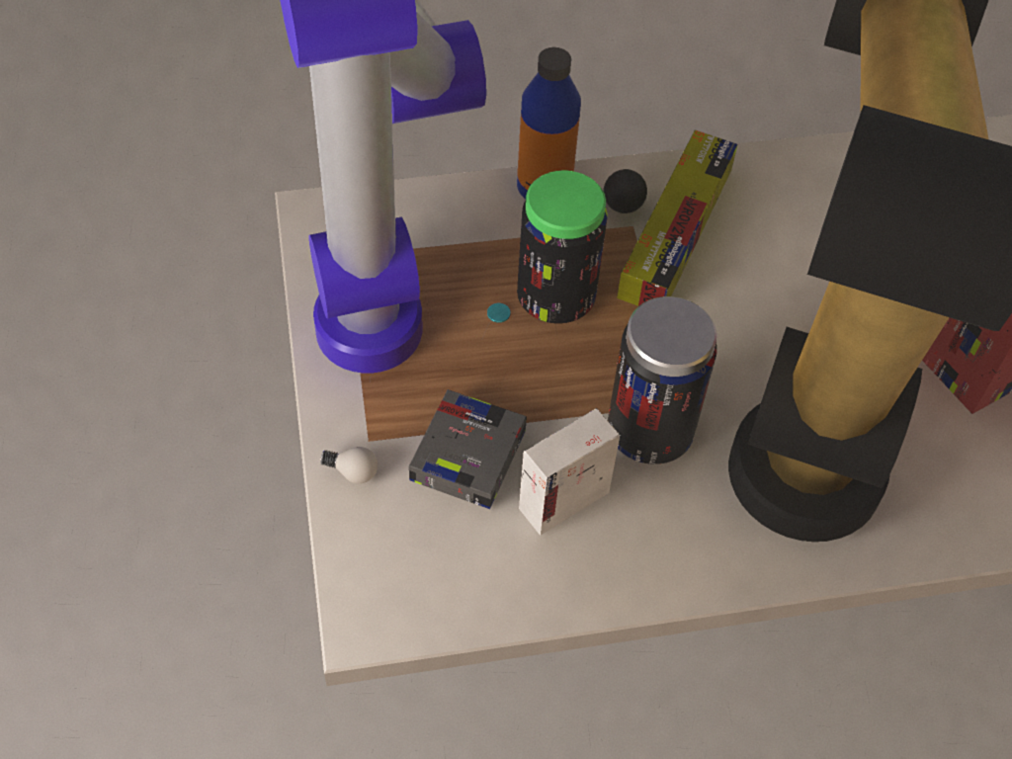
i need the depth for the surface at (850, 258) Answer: 747mm.
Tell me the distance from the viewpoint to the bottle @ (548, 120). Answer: 1247mm.
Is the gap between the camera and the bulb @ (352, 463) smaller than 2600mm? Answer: Yes.
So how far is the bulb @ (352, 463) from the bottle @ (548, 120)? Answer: 367mm.
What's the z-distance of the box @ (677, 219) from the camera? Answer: 1285mm.
